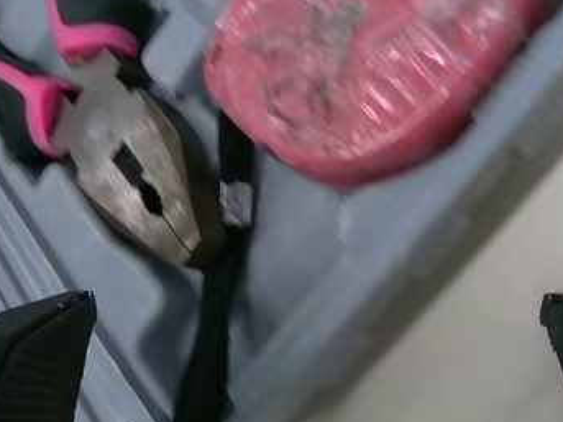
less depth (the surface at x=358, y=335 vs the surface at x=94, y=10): surface at x=358, y=335
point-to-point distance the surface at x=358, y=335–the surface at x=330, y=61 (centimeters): 4.7
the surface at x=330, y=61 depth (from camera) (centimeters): 11.2
